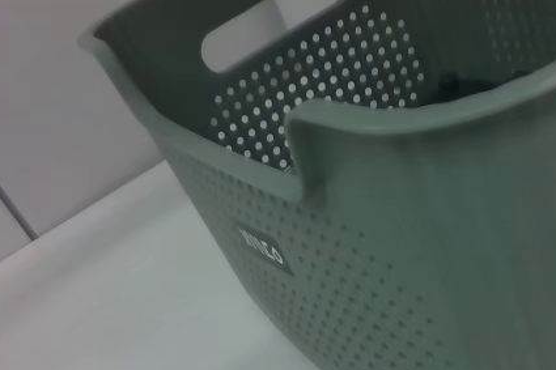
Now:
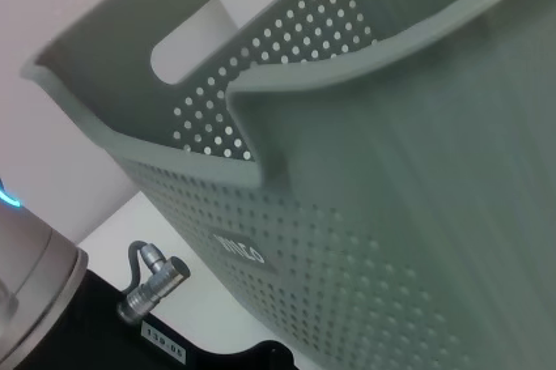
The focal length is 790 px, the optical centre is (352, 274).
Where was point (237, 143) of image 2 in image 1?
[269, 137]
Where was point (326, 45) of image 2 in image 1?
[369, 58]
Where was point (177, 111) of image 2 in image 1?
[218, 99]
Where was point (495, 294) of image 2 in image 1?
[495, 339]
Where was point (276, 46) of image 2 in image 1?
[322, 52]
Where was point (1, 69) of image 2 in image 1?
[51, 24]
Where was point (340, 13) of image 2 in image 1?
[388, 30]
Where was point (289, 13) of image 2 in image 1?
[339, 23]
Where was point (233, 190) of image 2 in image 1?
[268, 195]
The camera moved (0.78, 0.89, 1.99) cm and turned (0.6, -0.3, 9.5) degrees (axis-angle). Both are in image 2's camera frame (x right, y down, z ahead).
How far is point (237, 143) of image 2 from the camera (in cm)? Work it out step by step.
In image 1: (269, 137)
Lens distortion: small
Without the rotation = (269, 137) rotated by (-0.6, 0.3, -9.5) degrees = (253, 161)
Parallax in y = 161 - 143 = 18 px
Pixels from centre = 161 - 274 = -113 px
Depth = (focal length · move down - pixels from centre · move ahead) / parallax = (790 · 0.89 - (-113) · 1.99) / 18 = (703.1 - (-224.87)) / 18 = 927.97 / 18 = 51.6 cm
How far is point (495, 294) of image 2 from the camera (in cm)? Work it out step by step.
In image 1: (495, 339)
Lens distortion: small
Without the rotation = (495, 339) rotated by (-0.6, 0.3, -9.5) degrees = (509, 322)
Parallax in y = 322 - 294 = 28 px
Pixels from centre = 322 - 274 = 48 px
Depth = (focal length · move down - pixels from centre · move ahead) / parallax = (790 · 0.89 - 48 · 1.99) / 28 = (703.1 - 95.52) / 28 = 607.58 / 28 = 21.7 cm
